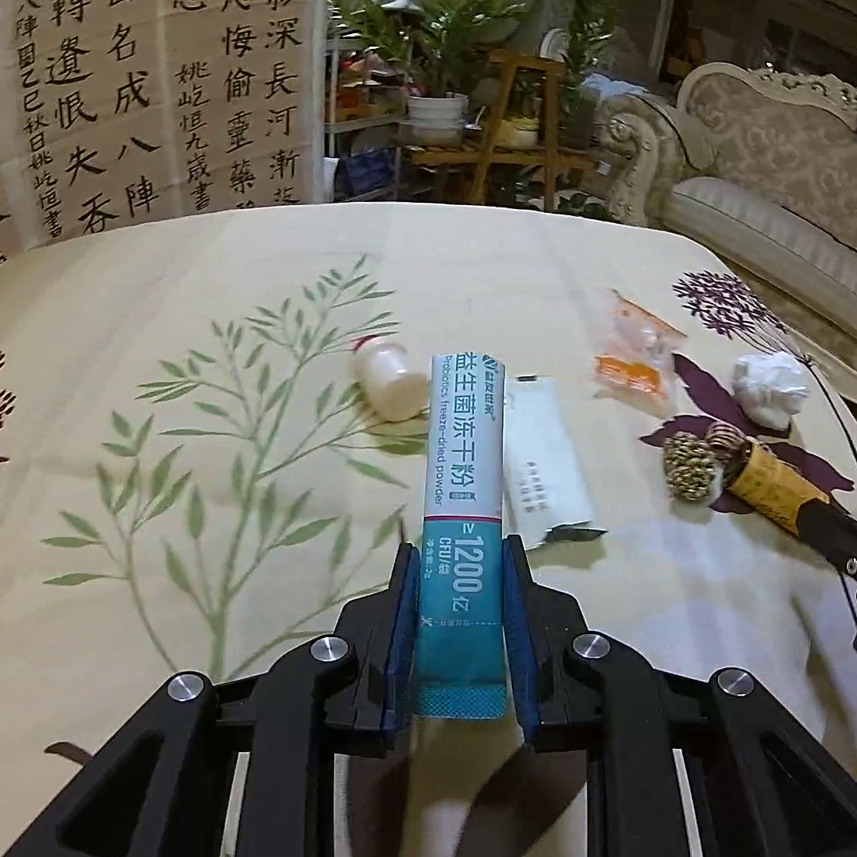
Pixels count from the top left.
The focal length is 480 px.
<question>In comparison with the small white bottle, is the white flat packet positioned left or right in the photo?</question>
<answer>right</answer>
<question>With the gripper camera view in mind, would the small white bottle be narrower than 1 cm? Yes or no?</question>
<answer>no</answer>
